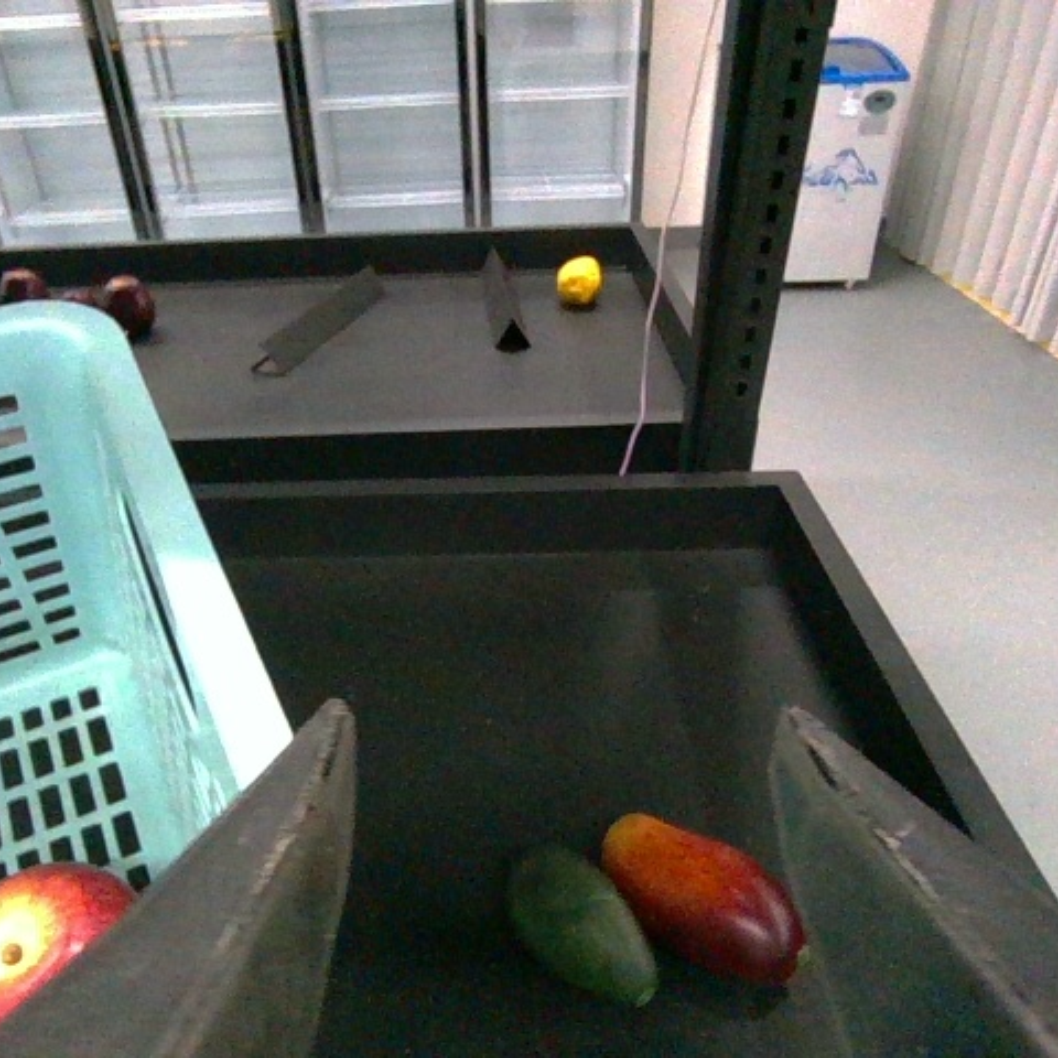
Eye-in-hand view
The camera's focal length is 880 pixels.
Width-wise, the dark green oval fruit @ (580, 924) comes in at 5.5 cm.
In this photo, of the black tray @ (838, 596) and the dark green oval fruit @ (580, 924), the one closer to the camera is the dark green oval fruit.
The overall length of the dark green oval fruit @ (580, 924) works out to 10.0 cm.
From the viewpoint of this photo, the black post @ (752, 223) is 67.5 cm away.
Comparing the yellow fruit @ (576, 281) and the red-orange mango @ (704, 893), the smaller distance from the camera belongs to the red-orange mango.
